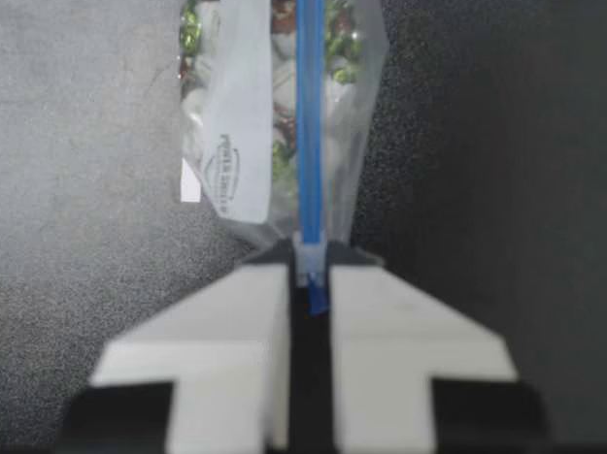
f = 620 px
Q: How far back from the lens is the point at [139, 173] (millimetres)?
A: 217 mm, roughly.
Q: What depth does the camera see the point at [145, 33] at (millimetres)?
A: It's about 213 mm away.
Q: Tell me how far into the scene the point at [104, 36] sits, measured from the camera. Answer in millimetres.
A: 213 mm, roughly.
Q: Let me know the depth of the point at [139, 155]. Answer in millimetres.
A: 216 mm from the camera.
Q: camera to the point at [65, 241] distance pls
Answer in millimetres.
A: I'd say 218 mm.
